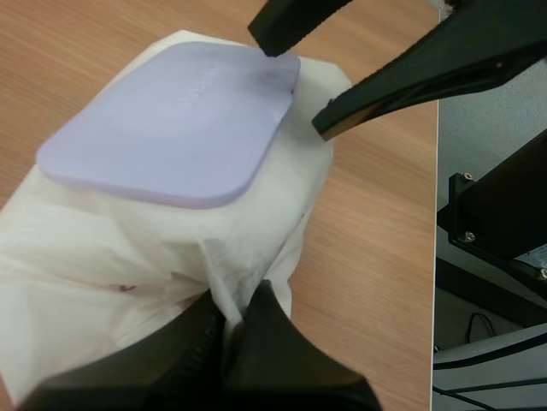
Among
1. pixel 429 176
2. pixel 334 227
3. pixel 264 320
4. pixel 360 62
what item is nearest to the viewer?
pixel 264 320

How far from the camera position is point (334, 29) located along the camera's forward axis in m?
0.39

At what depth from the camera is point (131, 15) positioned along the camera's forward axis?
28.4 centimetres

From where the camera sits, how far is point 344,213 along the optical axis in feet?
0.78

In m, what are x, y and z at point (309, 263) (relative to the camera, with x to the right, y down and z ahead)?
(0.019, 0.036, 0.206)

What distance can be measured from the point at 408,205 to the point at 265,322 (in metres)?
0.21

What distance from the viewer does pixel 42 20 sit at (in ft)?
0.81

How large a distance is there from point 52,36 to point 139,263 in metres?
0.24

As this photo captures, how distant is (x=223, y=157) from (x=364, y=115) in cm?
5.1

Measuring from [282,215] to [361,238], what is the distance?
0.14 m

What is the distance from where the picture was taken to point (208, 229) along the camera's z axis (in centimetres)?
8.6

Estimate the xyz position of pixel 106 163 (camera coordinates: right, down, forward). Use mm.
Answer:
(-48, -11, 91)

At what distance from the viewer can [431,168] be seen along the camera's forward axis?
297mm

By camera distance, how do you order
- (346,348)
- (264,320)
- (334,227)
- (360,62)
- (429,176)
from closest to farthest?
(264,320)
(346,348)
(334,227)
(429,176)
(360,62)

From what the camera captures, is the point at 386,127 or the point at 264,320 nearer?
the point at 264,320

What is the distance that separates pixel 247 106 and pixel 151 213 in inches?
2.00

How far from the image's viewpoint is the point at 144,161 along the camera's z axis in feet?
0.30

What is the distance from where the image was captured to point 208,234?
0.09 metres

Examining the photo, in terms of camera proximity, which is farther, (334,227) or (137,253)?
(334,227)

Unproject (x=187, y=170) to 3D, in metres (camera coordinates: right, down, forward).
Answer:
(-0.025, -0.009, 0.091)

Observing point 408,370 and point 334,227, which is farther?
point 334,227

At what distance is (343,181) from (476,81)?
0.15m

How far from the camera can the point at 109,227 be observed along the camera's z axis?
9.3 centimetres
